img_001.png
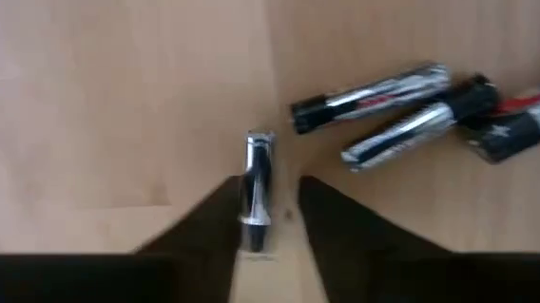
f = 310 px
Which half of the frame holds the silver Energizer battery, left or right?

right

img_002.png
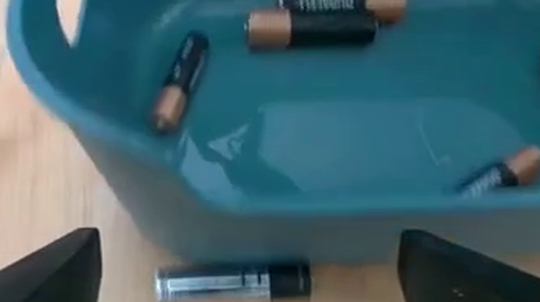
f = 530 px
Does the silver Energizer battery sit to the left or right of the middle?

left

